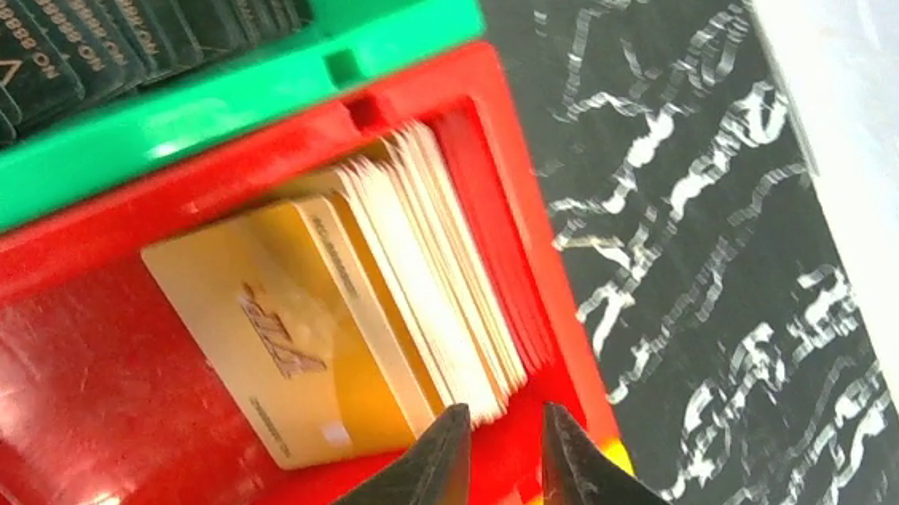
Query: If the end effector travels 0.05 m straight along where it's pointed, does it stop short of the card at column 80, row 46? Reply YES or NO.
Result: YES.
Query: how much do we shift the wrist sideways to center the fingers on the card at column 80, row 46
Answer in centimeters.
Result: Left: 10.3 cm.
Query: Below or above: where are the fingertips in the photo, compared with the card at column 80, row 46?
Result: Below.
